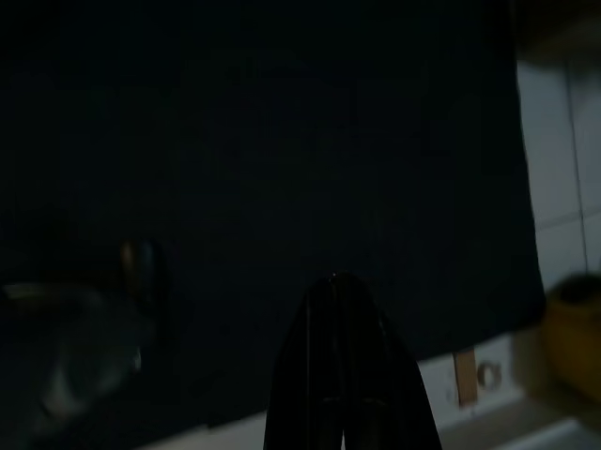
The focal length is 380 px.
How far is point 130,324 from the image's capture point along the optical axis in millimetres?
357

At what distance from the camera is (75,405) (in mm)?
274

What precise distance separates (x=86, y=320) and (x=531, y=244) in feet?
2.43

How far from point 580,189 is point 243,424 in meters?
0.75

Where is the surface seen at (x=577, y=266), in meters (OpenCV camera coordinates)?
(0.542, 0.090, 0.741)

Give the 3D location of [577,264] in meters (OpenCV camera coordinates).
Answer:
(0.541, 0.087, 0.740)

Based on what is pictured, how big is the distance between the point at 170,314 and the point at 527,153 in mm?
693

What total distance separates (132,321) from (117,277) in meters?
0.21

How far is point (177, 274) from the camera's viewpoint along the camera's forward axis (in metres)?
0.58

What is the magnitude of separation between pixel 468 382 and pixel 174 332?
532mm

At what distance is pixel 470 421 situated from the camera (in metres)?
0.69

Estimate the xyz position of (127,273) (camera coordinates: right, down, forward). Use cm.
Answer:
(-25.1, 7.6, 54.9)

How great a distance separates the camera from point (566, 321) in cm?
69.0

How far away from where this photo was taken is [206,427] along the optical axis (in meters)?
0.61

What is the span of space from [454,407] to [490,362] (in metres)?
0.11

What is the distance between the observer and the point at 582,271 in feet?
2.44

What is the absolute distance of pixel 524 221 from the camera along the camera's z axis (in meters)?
0.71

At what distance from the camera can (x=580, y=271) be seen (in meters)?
0.74
